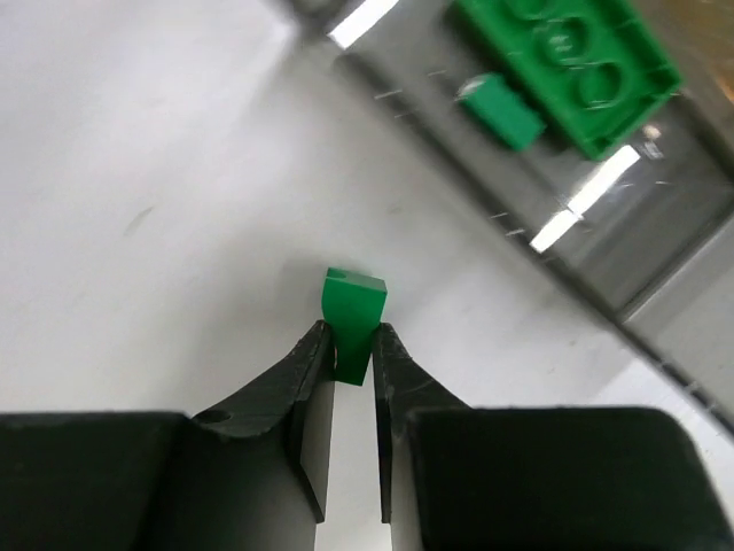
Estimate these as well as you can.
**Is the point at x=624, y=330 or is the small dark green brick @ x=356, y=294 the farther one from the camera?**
The point at x=624, y=330 is further away.

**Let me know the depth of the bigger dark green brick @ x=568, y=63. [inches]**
4.9 in, roughly.

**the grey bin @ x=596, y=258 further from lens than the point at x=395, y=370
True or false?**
true

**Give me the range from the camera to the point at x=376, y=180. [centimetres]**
It's roughly 14.5 cm from the lens.

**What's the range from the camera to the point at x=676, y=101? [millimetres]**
It's roughly 142 mm from the lens.

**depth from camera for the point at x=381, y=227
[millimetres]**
It's roughly 149 mm from the lens.

